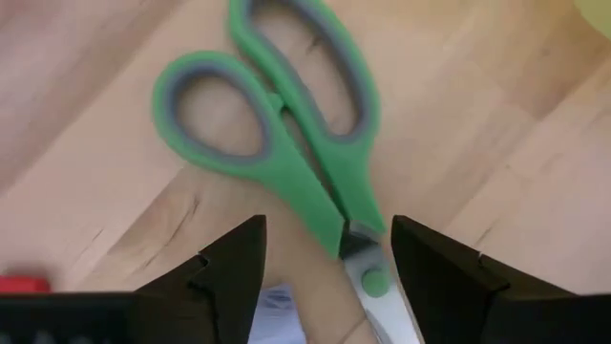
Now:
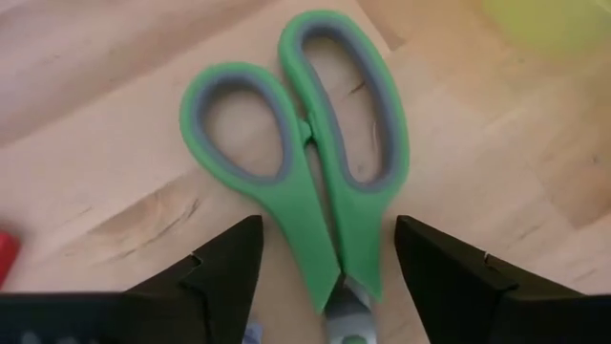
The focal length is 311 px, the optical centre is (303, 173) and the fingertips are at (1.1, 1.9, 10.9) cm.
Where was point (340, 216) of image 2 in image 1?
[330, 171]
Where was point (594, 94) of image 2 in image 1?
out of view
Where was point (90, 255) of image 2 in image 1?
[117, 272]
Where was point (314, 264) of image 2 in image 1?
[317, 218]
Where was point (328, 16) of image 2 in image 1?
out of view
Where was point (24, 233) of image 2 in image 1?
[50, 271]
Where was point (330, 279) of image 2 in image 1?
[337, 230]
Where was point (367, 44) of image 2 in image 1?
out of view
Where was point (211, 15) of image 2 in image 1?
[148, 10]
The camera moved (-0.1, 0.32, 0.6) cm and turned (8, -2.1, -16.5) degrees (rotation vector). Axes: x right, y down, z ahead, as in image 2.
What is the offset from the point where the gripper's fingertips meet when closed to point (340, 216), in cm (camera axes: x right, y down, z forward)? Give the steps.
In image 1: (330, 171)
Lens distortion: small
Corrected for the turn = (330, 171) rotated by (-8, 2.1, 16.5) degrees = (335, 224)
Disparity in y = 224 − 216 = 8 px, too small to triangulate
Depth ≈ 10.3 cm
Right of the camera = (x − centre x) × depth ÷ focal length = (340 − 303) × 10.3 ÷ 311 = 1.2 cm
Down from the camera = (y − centre y) × depth ÷ focal length = (216 − 173) × 10.3 ÷ 311 = 1.4 cm
From the fingertips = (right, down, depth) − fingertips = (1.2, 1.4, 10.3) − (1.1, 1.9, 10.9) = (0.1, -0.5, -0.6) cm
Between the fingers? yes
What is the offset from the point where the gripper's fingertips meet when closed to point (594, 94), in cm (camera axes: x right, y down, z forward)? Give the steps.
In image 1: out of view, so can't triangulate
Depth ≈ 12.1 cm
Right of the camera ≈ 11.5 cm
Down from the camera ≈ -3.2 cm
From the fingertips = (right, down, depth) − fingertips = (11.5, -3.2, 12.1) − (1.1, 1.9, 10.9) = (10.4, -5.1, 1.2) cm
Between the fingers? no
